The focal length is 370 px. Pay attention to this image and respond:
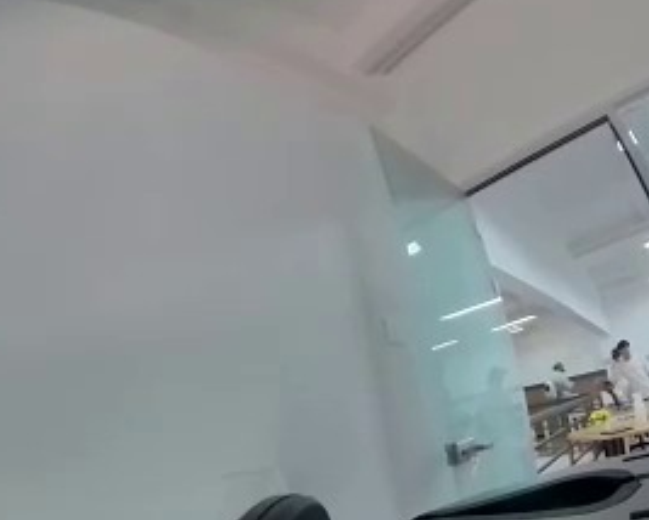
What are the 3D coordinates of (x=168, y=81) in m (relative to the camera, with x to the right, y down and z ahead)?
(-0.503, -0.626, 1.170)

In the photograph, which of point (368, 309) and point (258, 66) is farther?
point (258, 66)

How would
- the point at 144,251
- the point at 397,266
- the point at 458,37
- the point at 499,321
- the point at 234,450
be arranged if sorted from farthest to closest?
the point at 458,37, the point at 499,321, the point at 397,266, the point at 144,251, the point at 234,450

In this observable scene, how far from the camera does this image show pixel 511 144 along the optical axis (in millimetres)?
2279

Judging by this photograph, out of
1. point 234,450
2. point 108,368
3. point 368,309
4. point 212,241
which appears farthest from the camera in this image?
point 368,309

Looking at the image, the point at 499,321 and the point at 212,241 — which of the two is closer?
the point at 212,241

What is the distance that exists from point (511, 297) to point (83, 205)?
355.4cm

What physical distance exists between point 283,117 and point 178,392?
3.819 ft

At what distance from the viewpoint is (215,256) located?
0.949 meters

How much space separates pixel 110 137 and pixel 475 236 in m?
1.906

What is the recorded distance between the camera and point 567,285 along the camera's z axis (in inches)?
154.91

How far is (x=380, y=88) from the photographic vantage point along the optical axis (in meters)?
2.631

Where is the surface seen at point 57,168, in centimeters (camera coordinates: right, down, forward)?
(-62.8, -25.1, 76.7)

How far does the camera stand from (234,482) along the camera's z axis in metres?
0.682

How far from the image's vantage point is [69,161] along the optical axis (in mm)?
798

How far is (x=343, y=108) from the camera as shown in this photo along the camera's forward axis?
6.257 ft

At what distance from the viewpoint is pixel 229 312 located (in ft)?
2.938

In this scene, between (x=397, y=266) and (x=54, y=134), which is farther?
(x=397, y=266)

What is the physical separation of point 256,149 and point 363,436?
1.006 metres

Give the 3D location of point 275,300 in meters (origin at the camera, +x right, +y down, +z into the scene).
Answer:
(-0.135, 0.109, 1.015)

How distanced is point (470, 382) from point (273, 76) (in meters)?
1.599

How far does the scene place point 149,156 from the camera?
0.964m

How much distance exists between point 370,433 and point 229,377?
0.487 meters
